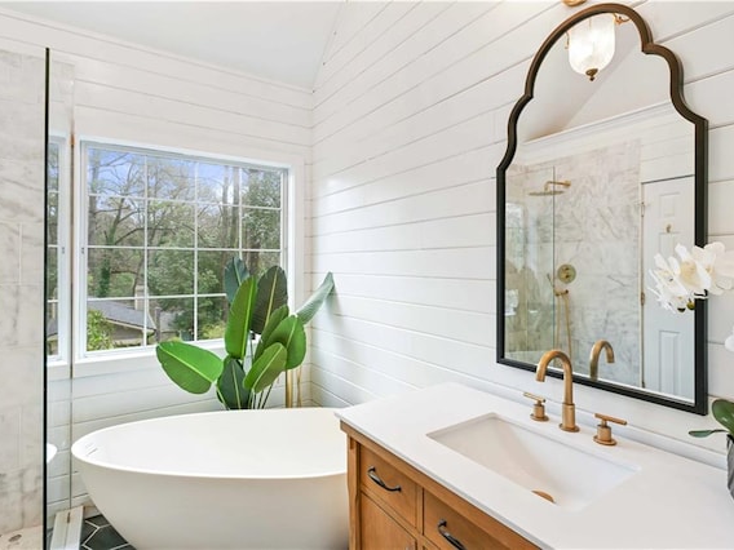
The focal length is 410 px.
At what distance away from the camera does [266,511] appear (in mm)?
1662

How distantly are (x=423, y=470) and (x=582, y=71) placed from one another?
1.24 m

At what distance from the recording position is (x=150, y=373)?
8.32ft

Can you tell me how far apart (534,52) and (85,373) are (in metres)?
2.68

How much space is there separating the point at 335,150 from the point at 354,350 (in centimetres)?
130

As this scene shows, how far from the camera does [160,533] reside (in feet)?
5.70

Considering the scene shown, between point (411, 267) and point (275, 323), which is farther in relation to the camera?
point (275, 323)

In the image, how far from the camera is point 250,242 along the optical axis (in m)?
2.96

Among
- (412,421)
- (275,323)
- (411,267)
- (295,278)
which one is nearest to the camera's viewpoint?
(412,421)

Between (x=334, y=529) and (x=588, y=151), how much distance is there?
171cm

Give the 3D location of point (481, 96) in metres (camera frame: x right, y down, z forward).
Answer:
(0.45, -0.70, 1.63)

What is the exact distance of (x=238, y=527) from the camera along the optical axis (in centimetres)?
168

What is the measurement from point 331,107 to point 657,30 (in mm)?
2002

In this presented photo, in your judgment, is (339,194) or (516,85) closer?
(516,85)

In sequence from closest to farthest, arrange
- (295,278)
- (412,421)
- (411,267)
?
(412,421)
(411,267)
(295,278)

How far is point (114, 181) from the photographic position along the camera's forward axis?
8.32 ft

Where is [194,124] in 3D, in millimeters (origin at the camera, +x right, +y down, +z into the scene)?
(-1093, -955, 2616)

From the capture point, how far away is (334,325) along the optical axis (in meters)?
2.72

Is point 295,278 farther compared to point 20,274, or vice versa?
point 295,278

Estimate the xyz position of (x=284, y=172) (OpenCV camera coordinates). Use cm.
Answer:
(-61, -76, 306)

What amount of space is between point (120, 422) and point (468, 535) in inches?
89.3

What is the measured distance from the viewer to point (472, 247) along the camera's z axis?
1.68 meters

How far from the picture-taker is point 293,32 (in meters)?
2.67
